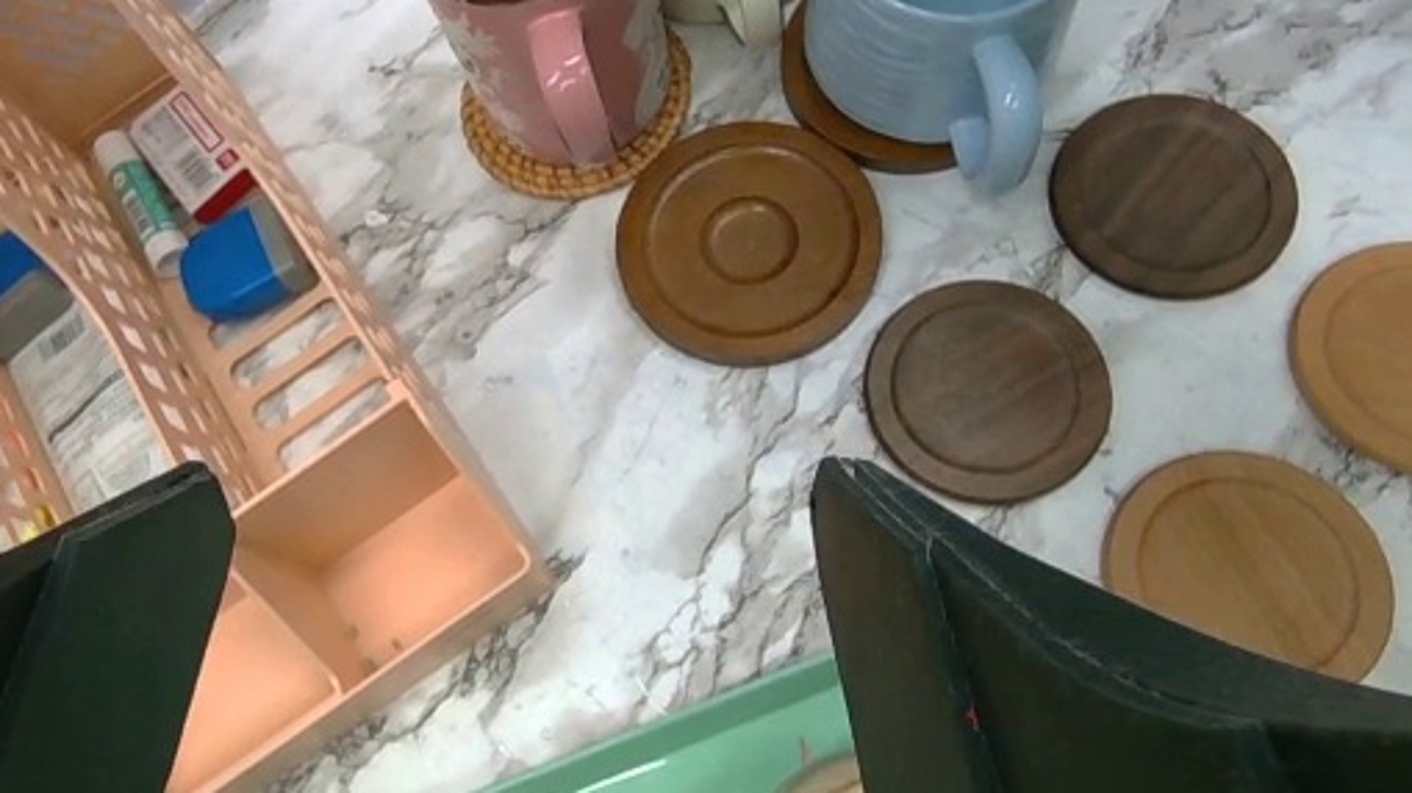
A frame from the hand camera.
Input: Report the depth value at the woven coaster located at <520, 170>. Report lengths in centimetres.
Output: 48.9 centimetres
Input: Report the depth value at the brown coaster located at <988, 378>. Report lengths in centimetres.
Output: 41.5 centimetres
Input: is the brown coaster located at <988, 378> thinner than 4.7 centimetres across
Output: no
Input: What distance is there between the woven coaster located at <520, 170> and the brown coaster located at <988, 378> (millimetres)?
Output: 217 millimetres
